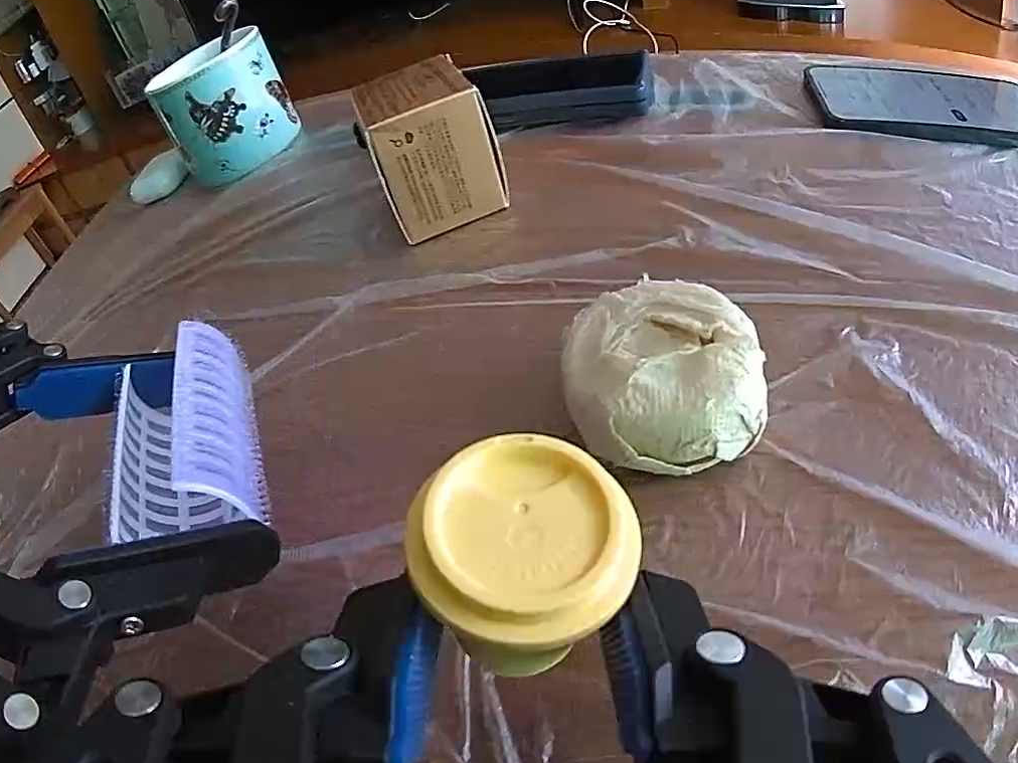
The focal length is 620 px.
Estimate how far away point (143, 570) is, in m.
0.10
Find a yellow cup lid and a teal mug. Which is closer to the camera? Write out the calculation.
Yellow cup lid: at (520, 530), depth ≈ 9.0 cm
Teal mug: at (224, 108), depth ≈ 31.2 cm
Depths: 9.0 < 31.2
Closer to the camera: yellow cup lid
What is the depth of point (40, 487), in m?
0.22
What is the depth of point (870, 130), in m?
0.23
